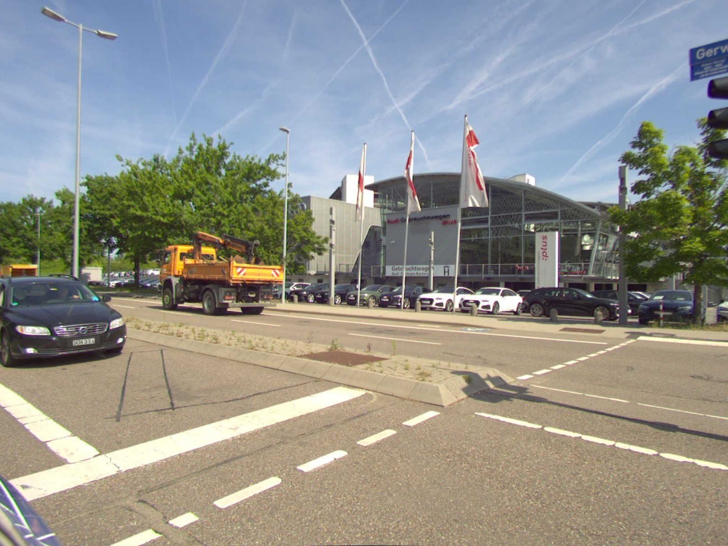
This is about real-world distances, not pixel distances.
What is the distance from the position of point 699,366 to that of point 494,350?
12.0 feet

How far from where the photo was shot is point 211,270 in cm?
1880

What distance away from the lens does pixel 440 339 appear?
11.8 meters

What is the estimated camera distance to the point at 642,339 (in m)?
12.4

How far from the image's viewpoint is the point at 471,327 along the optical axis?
15952mm

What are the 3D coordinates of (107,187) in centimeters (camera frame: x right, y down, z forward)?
(-2222, -718, 3949)

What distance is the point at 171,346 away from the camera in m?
9.41

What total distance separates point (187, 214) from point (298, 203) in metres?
9.28

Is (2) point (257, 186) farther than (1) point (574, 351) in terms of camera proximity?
Yes

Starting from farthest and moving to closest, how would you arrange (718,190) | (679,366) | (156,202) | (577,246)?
(577,246) → (156,202) → (718,190) → (679,366)

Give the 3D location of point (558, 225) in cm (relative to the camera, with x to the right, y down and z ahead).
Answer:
(1520, -363, 3530)

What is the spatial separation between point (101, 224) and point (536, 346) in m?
47.7

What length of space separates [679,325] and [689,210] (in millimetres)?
3957

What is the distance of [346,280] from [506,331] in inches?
1834

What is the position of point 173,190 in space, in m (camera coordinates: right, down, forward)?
(-15.17, -6.40, 36.26)

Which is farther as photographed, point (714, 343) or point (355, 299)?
point (355, 299)

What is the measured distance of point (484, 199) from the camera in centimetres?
1999

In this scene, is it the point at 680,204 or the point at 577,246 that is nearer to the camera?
the point at 680,204

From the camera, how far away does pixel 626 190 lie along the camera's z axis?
17383mm

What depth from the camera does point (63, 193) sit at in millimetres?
41155

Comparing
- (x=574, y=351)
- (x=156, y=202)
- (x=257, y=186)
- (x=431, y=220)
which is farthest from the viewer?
(x=431, y=220)

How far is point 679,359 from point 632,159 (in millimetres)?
8937

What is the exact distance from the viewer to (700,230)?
14.1 metres
